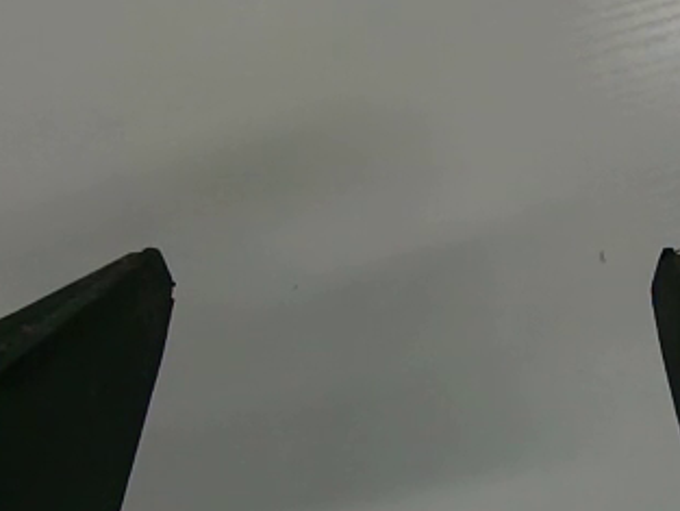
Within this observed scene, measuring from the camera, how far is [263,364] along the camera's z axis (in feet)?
0.965

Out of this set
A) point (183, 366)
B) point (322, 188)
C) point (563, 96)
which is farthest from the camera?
point (183, 366)

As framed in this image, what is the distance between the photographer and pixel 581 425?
0.275 meters

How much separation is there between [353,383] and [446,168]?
78 millimetres

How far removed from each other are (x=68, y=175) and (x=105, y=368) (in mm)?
180

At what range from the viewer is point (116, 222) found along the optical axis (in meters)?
0.295

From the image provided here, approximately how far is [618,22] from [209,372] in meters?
0.176

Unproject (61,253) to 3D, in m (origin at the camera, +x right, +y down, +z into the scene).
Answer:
(-0.093, -0.002, 0.302)

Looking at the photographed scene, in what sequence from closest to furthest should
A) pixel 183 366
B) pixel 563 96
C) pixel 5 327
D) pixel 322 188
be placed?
1. pixel 5 327
2. pixel 563 96
3. pixel 322 188
4. pixel 183 366

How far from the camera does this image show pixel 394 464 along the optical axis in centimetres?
29.1

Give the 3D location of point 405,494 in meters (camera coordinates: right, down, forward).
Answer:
(0.023, 0.079, 0.293)

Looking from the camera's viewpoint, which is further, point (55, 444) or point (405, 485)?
point (405, 485)

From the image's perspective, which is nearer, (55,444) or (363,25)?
(55,444)

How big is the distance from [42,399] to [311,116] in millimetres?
176

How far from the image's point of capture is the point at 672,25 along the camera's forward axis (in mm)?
244

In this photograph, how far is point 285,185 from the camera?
280mm

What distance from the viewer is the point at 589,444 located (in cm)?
27.6

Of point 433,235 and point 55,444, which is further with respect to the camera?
point 433,235

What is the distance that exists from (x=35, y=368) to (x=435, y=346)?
0.184 m

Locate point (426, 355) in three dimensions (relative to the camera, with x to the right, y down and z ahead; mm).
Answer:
(29, 32, 281)

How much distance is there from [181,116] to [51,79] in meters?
0.046

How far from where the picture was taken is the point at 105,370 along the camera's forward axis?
13.0 centimetres

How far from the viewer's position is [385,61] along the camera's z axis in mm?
265
